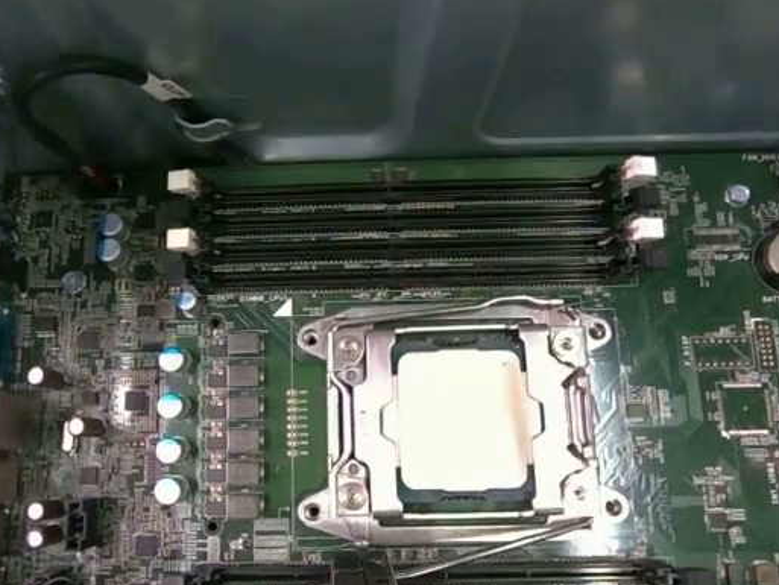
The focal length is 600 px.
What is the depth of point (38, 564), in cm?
18.9
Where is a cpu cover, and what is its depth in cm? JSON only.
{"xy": [365, 412], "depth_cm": 18.9}
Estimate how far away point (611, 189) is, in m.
0.198
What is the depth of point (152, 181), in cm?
21.3
